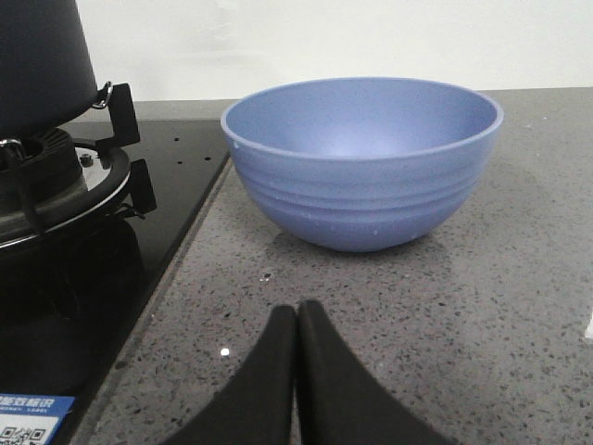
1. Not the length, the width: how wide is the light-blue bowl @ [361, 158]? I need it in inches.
About 4.8 in.
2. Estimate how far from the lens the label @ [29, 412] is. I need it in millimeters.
Roughly 166 mm from the viewpoint.
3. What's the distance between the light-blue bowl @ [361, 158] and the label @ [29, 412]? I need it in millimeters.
I get 159 mm.
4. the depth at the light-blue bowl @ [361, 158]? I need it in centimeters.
Close to 19.2 cm.
